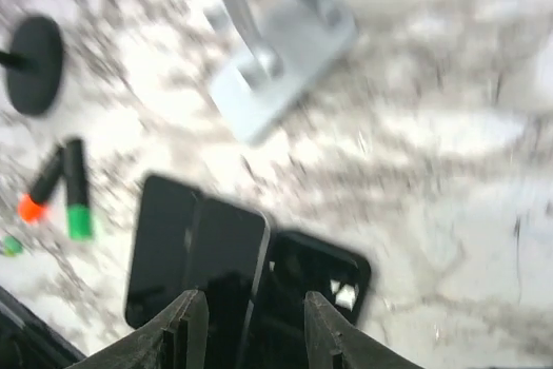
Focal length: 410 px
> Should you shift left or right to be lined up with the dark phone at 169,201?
left
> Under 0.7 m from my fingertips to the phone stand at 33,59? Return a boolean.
True
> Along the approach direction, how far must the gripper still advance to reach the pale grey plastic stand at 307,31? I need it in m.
0.21
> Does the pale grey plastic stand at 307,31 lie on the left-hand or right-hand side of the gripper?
right
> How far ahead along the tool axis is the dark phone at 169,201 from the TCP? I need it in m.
0.17
